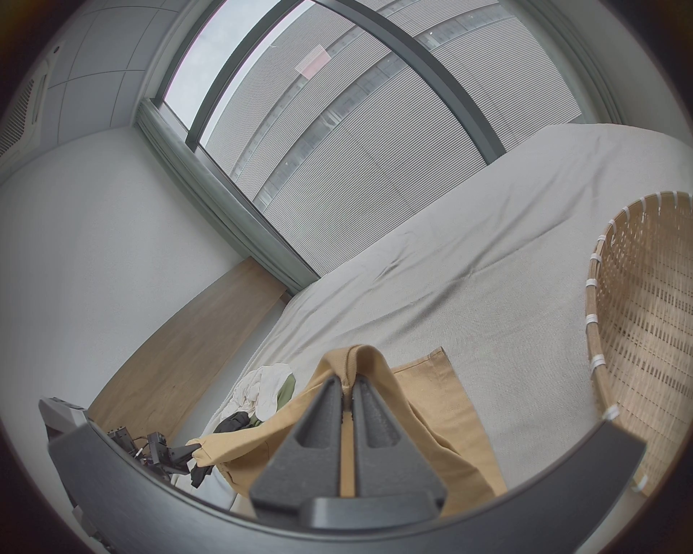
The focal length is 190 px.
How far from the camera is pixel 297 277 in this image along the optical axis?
134.3cm

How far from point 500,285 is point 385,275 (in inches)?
14.34

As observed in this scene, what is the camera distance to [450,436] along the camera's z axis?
0.145 metres

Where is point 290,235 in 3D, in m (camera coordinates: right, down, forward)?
(-0.404, -0.311, 1.331)

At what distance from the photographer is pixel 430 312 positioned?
0.319 metres

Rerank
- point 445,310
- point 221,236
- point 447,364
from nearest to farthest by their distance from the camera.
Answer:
point 447,364 < point 445,310 < point 221,236

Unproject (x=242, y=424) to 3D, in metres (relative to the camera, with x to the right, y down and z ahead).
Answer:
(-0.277, 0.395, 0.380)

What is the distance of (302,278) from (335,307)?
0.740 m

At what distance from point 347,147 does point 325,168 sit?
0.598 feet

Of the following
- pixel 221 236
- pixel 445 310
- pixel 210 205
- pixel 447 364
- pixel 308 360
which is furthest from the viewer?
pixel 221 236

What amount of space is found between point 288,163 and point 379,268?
0.951m

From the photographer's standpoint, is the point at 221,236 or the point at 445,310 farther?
the point at 221,236

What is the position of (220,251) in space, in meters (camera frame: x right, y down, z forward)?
(-0.954, -0.201, 1.255)

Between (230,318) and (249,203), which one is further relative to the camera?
(249,203)

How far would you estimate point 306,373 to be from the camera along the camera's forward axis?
1.503ft

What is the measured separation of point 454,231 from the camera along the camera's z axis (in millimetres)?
479

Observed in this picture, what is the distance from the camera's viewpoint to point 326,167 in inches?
40.60

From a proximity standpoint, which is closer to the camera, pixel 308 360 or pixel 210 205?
pixel 308 360

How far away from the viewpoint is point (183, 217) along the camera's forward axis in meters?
1.099

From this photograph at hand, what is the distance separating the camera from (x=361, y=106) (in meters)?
0.805

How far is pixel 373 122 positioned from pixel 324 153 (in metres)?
0.333

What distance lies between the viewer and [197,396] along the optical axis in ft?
2.158

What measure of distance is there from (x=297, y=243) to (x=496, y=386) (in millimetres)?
1355
